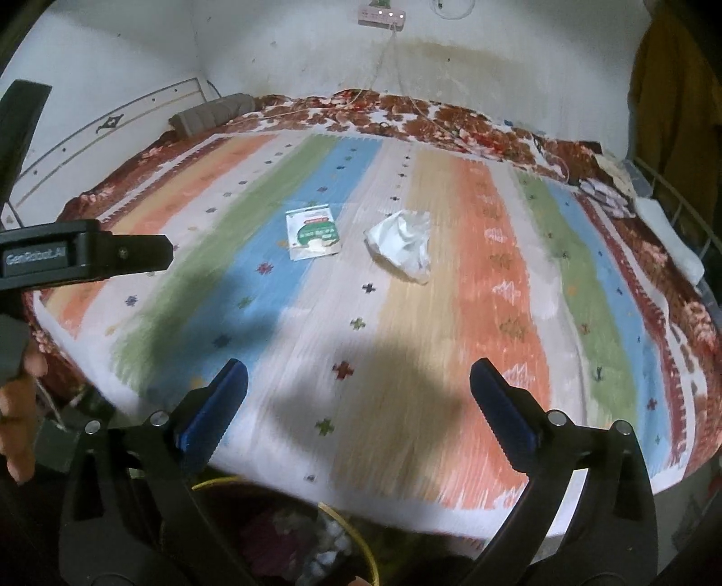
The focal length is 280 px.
Distance, the crumpled white wrapper seen at (401,245) to the white-and-green packet seen at (313,235), in millimetres? A rough figure will do. Write numbers in words.
Answer: One hundred twenty-eight millimetres.
depth check: the crumpled white wrapper vs the white-and-green packet, which is farther
Answer: The white-and-green packet.
Could you tell me the width of the white-and-green packet, in millimetres? A rough figure will do. Write numbers in words.
Answer: Seventy-one millimetres.
